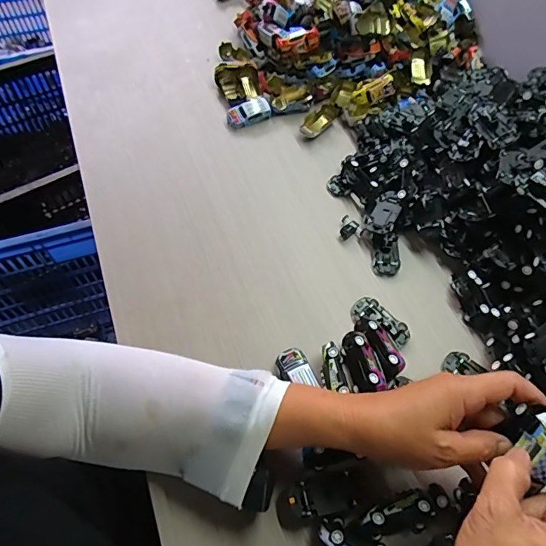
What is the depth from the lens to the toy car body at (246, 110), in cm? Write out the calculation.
Edges: (226, 122), (271, 106)
Physical size across the line of sight ≈ 6.3 cm
Size in the image = √((271 − 226)² + (122 − 106)²) = 48 px
Focal length ≈ 430 px
Distance from the camera = focal length × physical size / size in the image = 430 × 6.3 / 48 = 56.4 cm
